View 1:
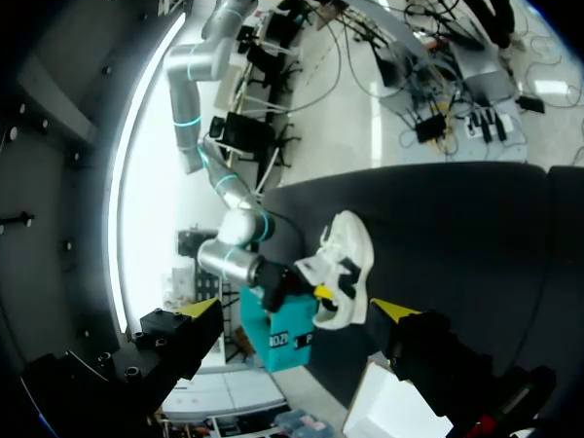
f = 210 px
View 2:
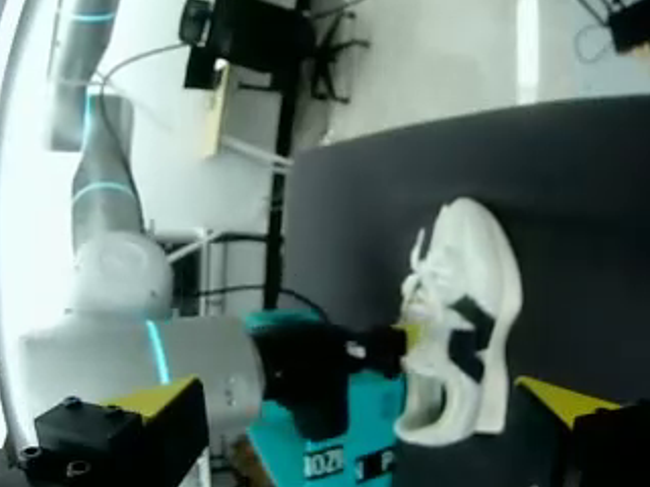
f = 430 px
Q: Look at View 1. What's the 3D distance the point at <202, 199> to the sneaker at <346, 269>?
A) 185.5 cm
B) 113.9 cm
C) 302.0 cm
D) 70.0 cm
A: C
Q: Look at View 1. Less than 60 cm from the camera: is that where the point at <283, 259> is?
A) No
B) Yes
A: A
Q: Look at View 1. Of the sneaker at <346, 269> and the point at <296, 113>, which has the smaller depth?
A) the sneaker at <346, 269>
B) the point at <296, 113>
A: A
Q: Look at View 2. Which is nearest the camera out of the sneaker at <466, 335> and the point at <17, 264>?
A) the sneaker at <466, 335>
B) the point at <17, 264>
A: A
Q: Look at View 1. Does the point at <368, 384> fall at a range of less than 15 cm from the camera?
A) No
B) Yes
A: A
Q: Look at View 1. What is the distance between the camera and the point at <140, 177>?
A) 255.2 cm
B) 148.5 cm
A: A
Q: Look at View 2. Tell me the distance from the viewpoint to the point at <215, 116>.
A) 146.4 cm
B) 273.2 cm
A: B
